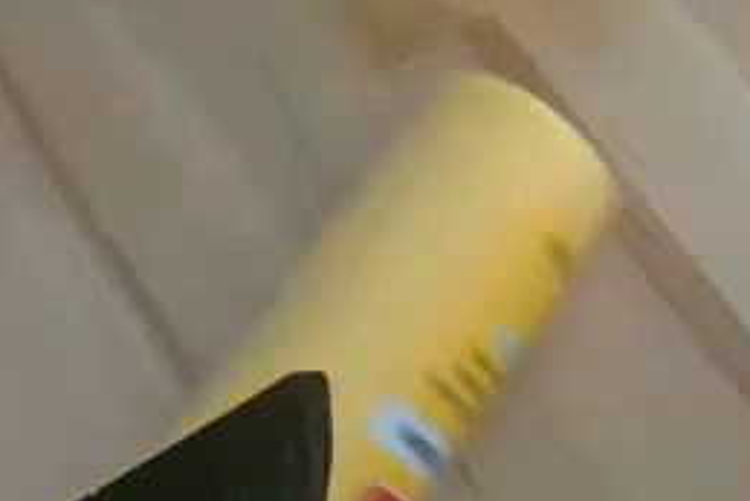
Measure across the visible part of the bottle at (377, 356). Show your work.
Actual size ≈ 4.9 cm
Edges: (280, 293), (477, 420)
Size in pixels = √((477 - 280)² + (420 - 293)²) = 234 px
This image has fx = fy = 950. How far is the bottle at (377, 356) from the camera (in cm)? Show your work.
Depth = focal length · actual size / size in pixels = 950 · 4.9 / 234 = 19.9 cm
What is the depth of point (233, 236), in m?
0.24
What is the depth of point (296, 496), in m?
0.09
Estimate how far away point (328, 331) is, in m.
0.18
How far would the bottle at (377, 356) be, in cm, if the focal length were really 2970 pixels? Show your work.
Depth = focal length · actual size / size in pixels = 2970 · 4.9 / 234 = 62.2 cm
